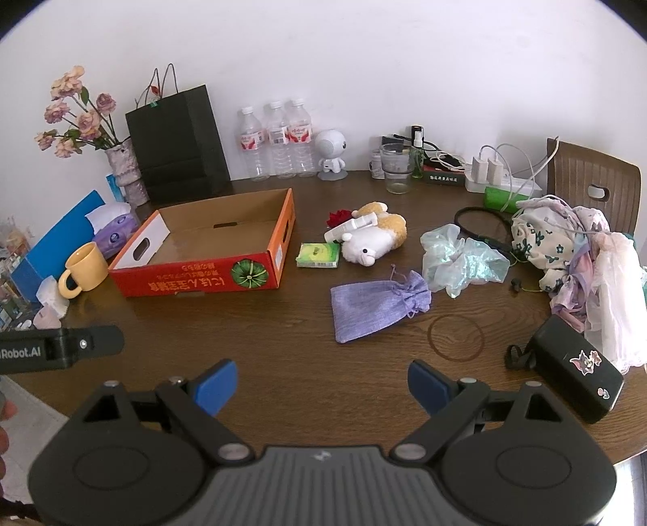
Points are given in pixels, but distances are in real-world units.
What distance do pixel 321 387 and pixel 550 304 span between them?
0.366 meters

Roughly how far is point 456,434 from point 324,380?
290mm

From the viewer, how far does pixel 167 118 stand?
2.057ft

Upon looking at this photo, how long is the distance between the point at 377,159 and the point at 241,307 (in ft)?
1.718

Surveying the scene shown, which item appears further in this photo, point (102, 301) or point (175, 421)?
point (102, 301)

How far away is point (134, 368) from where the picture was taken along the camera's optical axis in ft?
1.235

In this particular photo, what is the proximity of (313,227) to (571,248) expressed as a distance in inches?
19.04

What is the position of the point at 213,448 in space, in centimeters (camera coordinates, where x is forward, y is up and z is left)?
(5.6, -3.4, 2.4)

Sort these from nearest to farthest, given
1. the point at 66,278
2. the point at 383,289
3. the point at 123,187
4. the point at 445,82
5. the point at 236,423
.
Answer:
1. the point at 236,423
2. the point at 383,289
3. the point at 66,278
4. the point at 445,82
5. the point at 123,187

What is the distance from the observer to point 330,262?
476 millimetres

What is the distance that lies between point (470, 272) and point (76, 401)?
63.9 centimetres

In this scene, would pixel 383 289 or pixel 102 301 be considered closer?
pixel 383 289

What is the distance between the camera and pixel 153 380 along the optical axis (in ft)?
1.180

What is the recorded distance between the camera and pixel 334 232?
50.8cm

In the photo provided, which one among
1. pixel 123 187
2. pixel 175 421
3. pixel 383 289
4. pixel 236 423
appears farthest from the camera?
pixel 123 187

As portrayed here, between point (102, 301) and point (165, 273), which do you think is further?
point (102, 301)

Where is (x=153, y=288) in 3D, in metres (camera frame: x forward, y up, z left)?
(0.476, 0.007, 0.304)

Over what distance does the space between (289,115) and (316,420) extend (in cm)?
73.0

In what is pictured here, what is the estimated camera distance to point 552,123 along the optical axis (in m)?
0.575

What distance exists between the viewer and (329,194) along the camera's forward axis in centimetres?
70.1

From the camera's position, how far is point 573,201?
0.546m

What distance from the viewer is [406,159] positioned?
2.004 ft

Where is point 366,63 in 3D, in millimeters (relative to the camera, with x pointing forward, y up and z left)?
(594, 580, -108)
